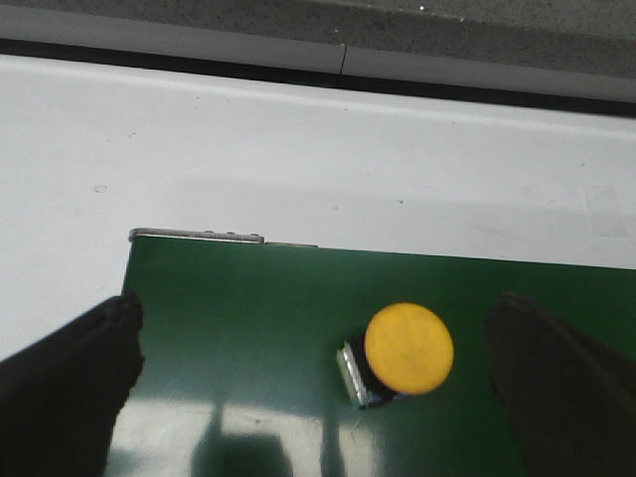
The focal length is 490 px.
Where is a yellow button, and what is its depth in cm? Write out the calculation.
Pixel: (407, 338)
Endpoints: (409, 303), (409, 394)
Size in the image = 394 - 303 = 91 px
Physical size: about 4.2 cm
Distance from the camera = focal length * physical size / size in the image = 490 * 4.2 / 91 = 22.6 cm
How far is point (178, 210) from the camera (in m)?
0.367
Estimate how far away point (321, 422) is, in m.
0.254
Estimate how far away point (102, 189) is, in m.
0.368
